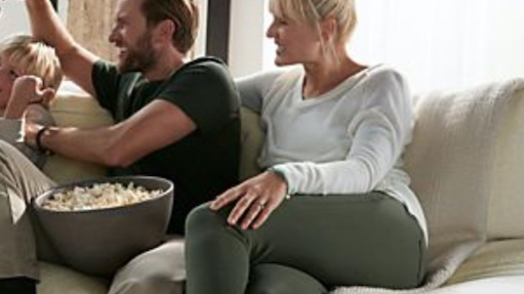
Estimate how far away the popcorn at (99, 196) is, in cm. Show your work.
Edges: (39, 204), (162, 189)
Physical size ~ 25.8 cm
Apparent size = sqrt((162 - 39)**2 + (204 - 189)**2) = 124 px
Focal length ~ 1100 px
Distance from the camera = focal length * physical size / apparent size = 1100 * 25.8 / 124 = 228.9 cm
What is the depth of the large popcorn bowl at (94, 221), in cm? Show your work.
Edges: (31, 215), (171, 215)
Physical size ~ 28.0 cm
Apparent size = 171 - 31 = 140 px
Distance from the camera = focal length * physical size / apparent size = 1100 * 28.0 / 140 = 220.0 cm
